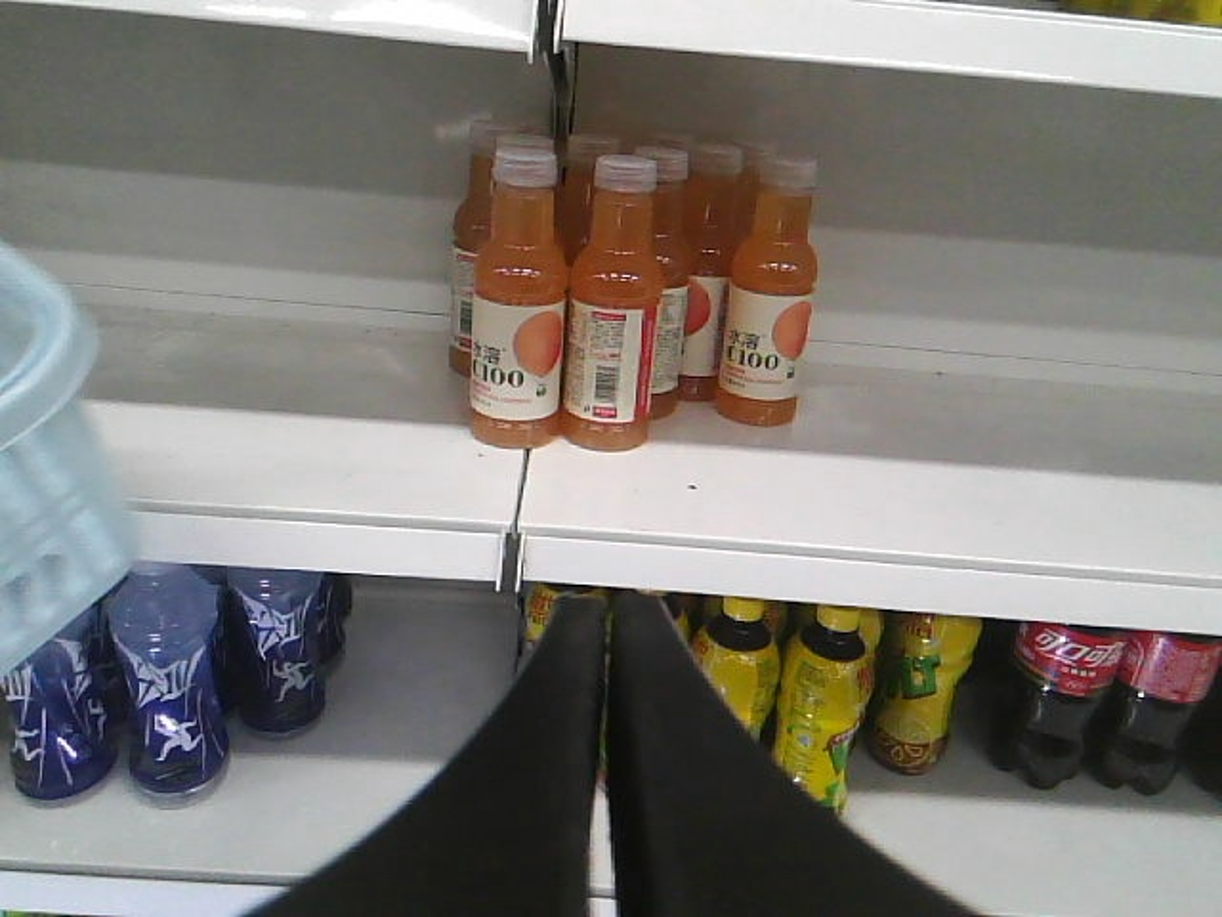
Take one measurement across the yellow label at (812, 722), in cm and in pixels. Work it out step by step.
Actual size ≈ 5.5 cm
Edges: (777, 715), (853, 731)
Apparent size = sqrt((853 - 777)^2 + (731 - 715)^2) = 78 px
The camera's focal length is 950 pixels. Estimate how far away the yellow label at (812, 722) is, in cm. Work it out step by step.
Depth = focal length * actual size / apparent size = 950 * 5.5 / 78 = 67.0 cm
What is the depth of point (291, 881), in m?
0.67
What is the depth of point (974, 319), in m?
0.86
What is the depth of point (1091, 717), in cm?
80.3
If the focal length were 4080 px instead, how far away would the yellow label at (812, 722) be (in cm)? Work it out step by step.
Depth = focal length * actual size / apparent size = 4080 * 5.5 / 78 = 287.7 cm
